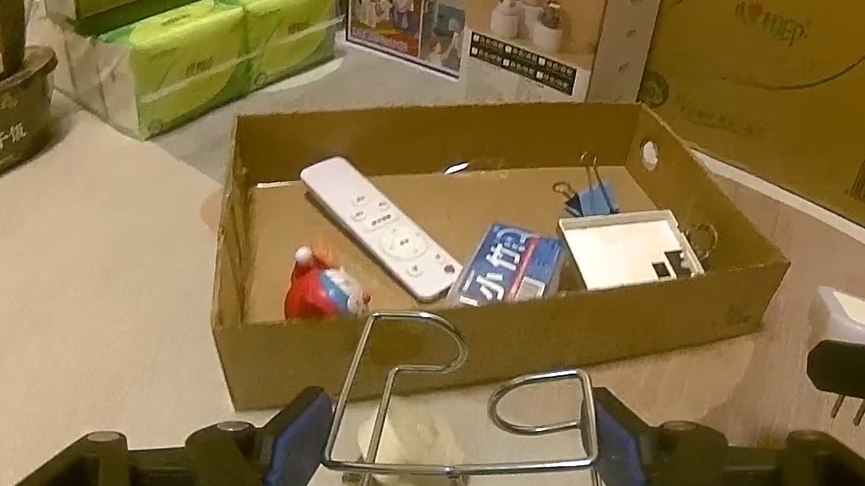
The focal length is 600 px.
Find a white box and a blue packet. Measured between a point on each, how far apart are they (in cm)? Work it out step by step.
White box: pixel (627, 248), depth ≈ 37.5 cm
Blue packet: pixel (515, 268), depth ≈ 34.8 cm
Gap in the image plane ≈ 7.7 cm
Depth gap = 37.5 - 34.8 = 2.7 cm
Straight-line distance = √(gap in the image plane² + depth gap²) = √(7.7² + 2.7²) = 8.2 cm
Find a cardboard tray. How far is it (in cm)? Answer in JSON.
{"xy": [499, 347], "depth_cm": 30.1}
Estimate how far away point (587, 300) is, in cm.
29.3
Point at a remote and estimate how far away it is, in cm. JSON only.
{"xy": [379, 236], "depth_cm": 38.7}
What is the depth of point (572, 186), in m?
0.483
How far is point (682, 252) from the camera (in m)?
0.380
